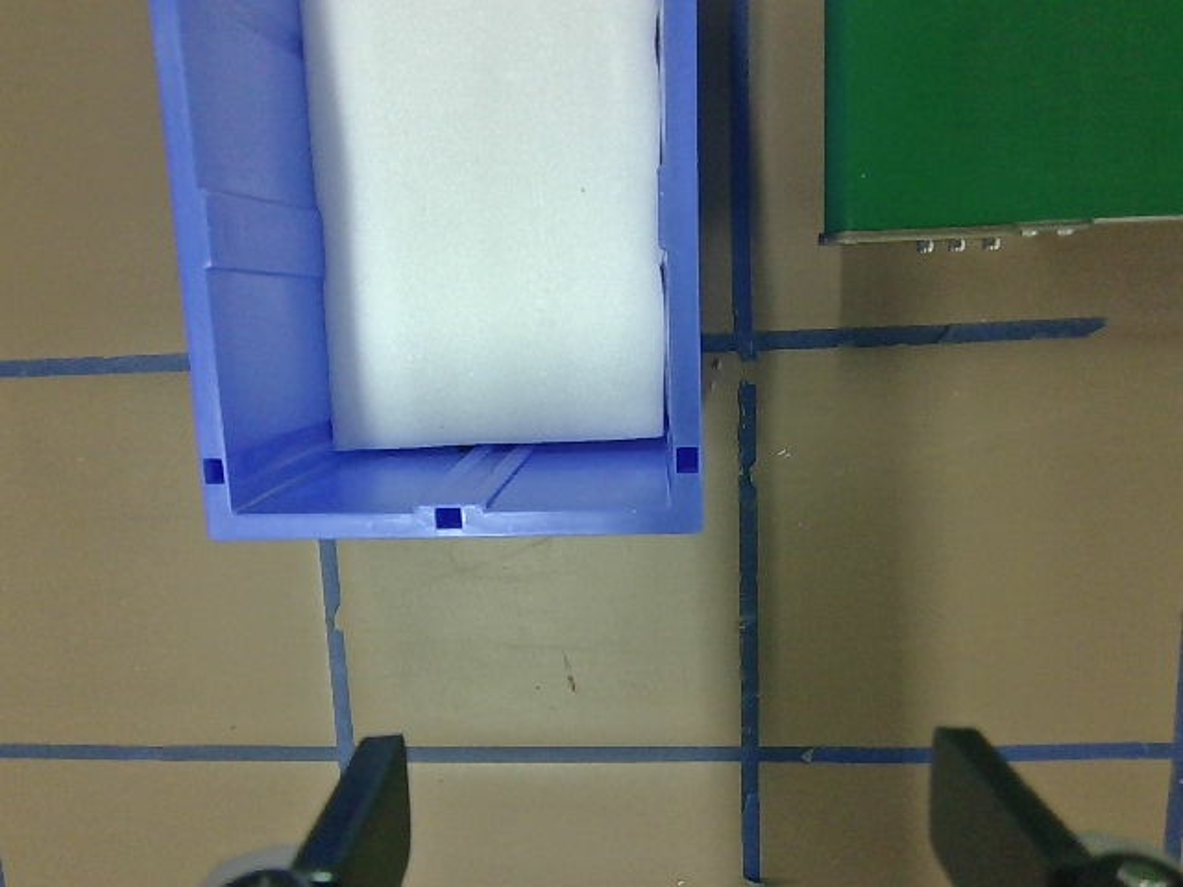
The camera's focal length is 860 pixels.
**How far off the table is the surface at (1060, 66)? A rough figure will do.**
About 7 cm.

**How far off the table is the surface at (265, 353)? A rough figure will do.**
About 10 cm.

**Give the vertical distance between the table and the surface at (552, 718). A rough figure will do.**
About 0 cm.

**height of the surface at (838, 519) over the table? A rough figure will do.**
About 0 cm.

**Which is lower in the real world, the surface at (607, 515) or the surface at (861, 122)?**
The surface at (861, 122).

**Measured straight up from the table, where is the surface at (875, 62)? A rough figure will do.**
About 7 cm.

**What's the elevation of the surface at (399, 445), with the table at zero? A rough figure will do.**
About 4 cm.

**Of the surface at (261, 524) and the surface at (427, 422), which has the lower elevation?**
The surface at (427, 422).

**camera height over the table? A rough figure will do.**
About 46 cm.

